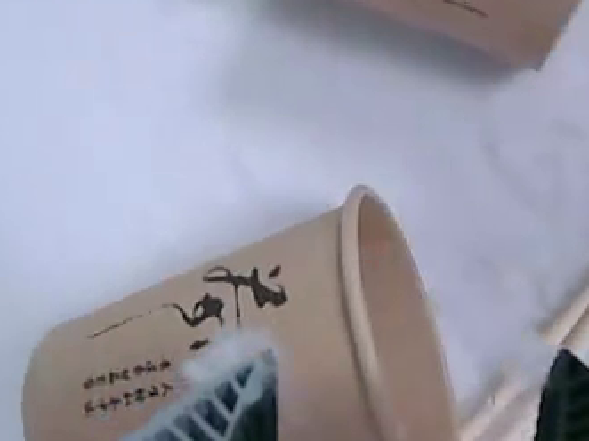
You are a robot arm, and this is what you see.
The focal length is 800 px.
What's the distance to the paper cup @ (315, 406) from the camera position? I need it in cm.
14.8 centimetres.
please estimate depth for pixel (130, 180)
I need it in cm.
25.0 centimetres.
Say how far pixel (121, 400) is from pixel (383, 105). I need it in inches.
4.5 inches.
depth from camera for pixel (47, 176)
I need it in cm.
25.8 centimetres.
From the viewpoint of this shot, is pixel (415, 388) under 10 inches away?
Yes.
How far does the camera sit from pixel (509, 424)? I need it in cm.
20.5 centimetres.
